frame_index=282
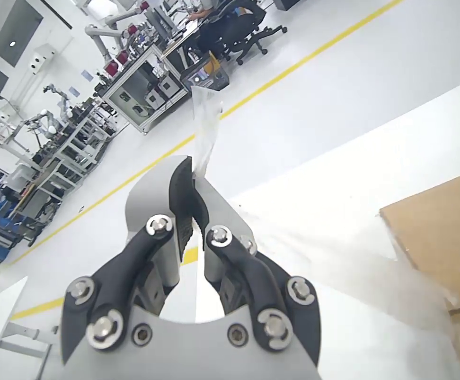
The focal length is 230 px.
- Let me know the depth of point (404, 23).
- around 1.56 m
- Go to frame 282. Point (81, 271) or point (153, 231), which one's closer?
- point (153, 231)
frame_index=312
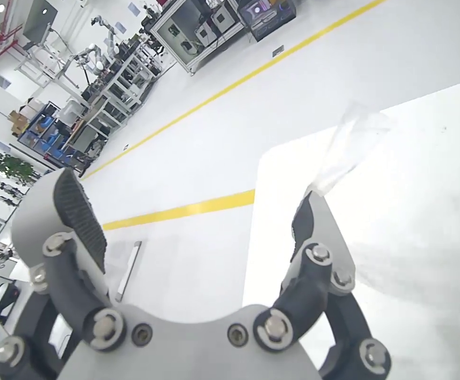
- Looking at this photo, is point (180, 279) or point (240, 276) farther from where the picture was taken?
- point (180, 279)
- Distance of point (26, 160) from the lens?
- around 4.73 m
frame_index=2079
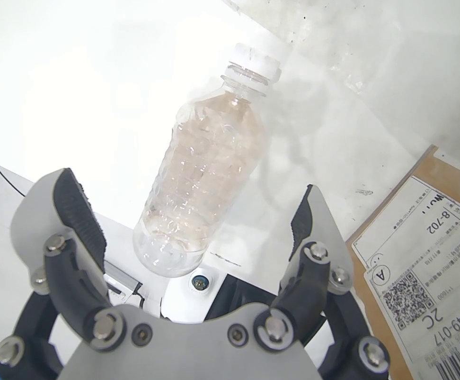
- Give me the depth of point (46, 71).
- around 0.18 m
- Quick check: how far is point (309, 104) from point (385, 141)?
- around 0.06 m
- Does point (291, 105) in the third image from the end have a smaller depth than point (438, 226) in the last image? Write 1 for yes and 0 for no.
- 0
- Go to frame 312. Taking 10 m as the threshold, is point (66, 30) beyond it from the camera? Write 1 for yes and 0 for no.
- 0
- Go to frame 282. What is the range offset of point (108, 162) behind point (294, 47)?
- around 1.65 m
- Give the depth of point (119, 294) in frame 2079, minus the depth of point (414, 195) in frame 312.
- 0.76 m
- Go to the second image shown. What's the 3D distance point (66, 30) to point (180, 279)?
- around 7.04 m
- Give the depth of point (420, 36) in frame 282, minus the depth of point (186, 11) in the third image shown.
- 1.27 m
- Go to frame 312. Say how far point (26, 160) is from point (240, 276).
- around 6.28 m
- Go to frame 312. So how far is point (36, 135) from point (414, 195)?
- around 6.46 m
